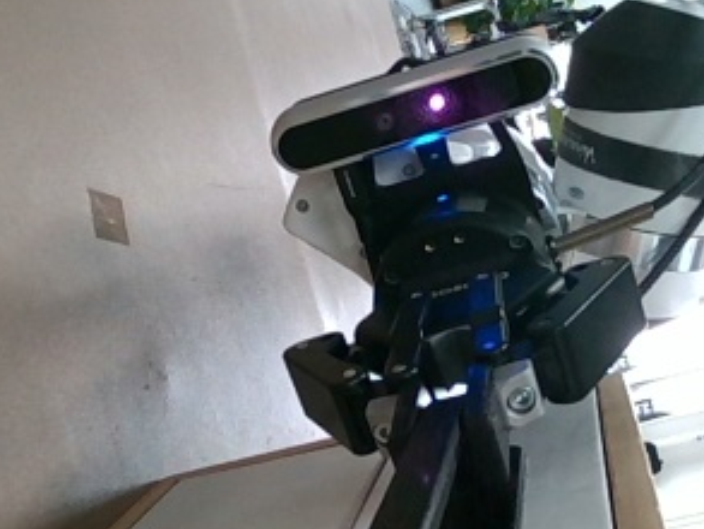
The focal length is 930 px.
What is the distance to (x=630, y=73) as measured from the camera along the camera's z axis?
1.335 feet

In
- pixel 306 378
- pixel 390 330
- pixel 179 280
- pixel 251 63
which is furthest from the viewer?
pixel 251 63

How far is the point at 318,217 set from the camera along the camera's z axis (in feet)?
1.126

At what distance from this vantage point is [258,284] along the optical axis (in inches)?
23.86

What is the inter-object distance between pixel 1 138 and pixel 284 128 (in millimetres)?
134

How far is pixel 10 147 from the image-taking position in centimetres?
37.9

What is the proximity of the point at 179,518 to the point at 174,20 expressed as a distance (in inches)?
13.23

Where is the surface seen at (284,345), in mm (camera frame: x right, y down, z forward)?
(-44, 54, 628)

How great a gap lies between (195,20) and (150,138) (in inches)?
5.92

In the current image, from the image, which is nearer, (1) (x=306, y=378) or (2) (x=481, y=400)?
(2) (x=481, y=400)

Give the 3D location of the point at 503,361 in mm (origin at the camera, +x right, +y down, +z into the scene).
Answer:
(46, 29, 278)

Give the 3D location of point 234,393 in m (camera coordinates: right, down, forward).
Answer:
(-0.065, 0.072, 0.529)

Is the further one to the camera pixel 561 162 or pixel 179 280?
pixel 179 280

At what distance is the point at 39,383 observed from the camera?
0.356 m

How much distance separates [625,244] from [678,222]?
26mm

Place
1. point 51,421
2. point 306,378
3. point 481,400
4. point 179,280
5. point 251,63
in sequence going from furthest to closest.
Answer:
point 251,63, point 179,280, point 51,421, point 306,378, point 481,400

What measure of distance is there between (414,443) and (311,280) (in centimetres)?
50.8

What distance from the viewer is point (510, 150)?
1.033ft

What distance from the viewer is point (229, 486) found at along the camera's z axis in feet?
1.260

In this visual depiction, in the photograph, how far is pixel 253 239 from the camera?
619mm

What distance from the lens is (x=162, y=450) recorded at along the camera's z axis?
1.420 feet

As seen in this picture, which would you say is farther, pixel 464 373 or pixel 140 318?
pixel 140 318

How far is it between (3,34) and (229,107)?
256mm
